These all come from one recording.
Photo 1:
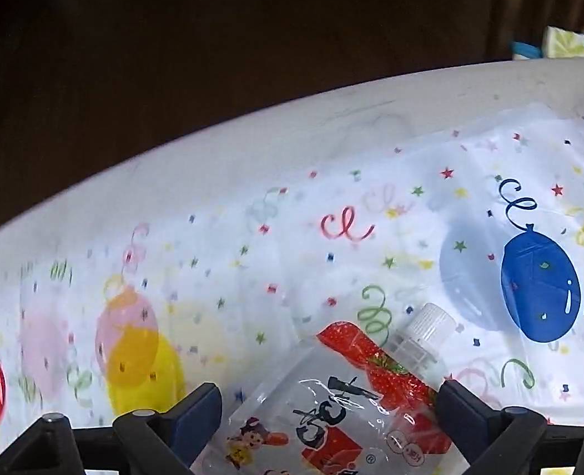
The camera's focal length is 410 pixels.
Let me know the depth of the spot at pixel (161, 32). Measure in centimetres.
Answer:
~144.8 centimeters.
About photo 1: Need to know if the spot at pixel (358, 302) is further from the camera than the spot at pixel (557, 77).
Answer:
No.
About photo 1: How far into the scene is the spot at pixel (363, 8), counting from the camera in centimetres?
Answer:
~127.9 centimeters.
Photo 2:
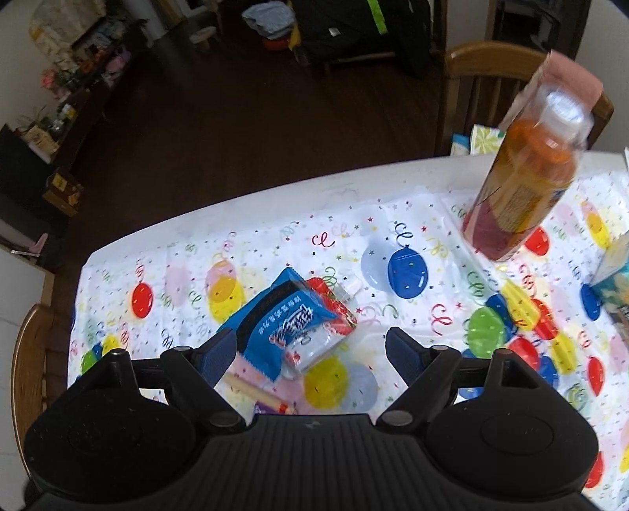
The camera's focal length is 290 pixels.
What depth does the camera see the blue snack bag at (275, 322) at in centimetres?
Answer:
~22.3 centimeters.
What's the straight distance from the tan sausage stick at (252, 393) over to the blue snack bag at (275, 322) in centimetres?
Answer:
~9.8 centimeters.
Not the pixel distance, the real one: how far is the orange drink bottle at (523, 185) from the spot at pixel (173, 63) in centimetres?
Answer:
~311.4 centimeters.
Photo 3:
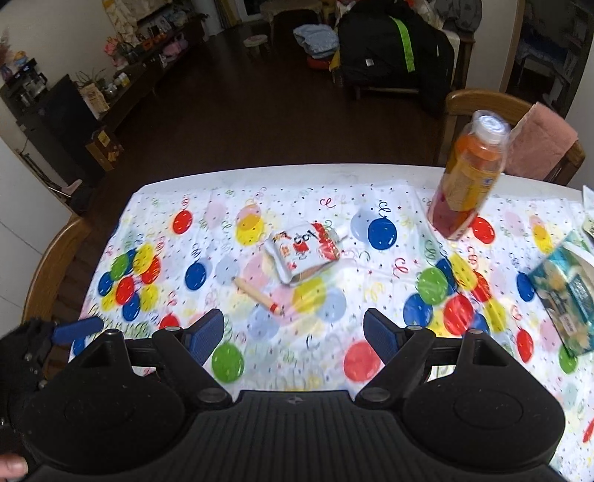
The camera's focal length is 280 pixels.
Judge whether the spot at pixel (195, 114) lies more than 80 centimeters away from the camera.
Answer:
Yes.
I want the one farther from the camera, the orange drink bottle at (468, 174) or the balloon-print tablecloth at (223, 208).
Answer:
The balloon-print tablecloth.
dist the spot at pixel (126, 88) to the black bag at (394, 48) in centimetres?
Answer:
~237.4 centimeters.
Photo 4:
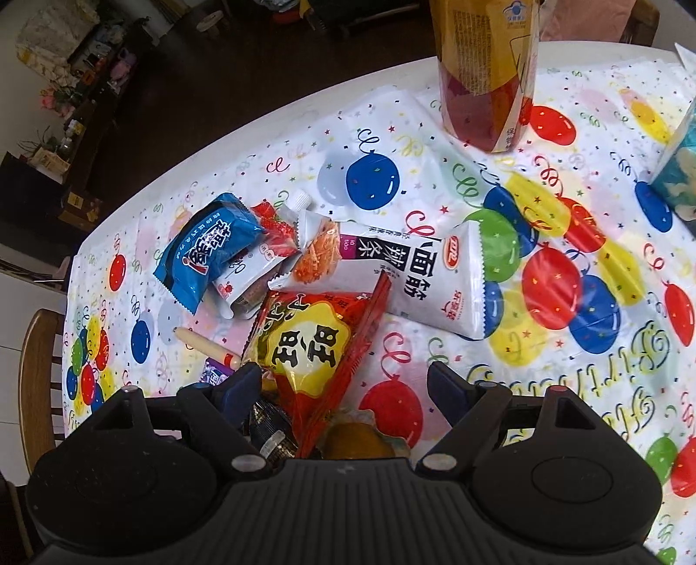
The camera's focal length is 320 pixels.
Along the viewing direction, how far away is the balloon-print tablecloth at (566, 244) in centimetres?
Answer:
~17.7 centimeters.
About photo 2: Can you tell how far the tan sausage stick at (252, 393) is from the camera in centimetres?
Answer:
~26.5 centimeters.
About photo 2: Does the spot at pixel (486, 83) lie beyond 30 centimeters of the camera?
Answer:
Yes.
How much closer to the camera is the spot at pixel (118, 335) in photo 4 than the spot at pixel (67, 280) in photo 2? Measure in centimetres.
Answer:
108.5 centimeters.
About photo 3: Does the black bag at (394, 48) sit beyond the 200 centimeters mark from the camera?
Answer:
No.
